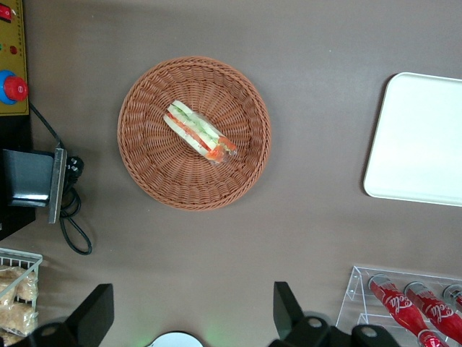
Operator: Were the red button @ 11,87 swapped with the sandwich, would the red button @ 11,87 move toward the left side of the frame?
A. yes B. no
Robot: B
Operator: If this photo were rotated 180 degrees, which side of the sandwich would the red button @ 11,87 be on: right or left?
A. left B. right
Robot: B
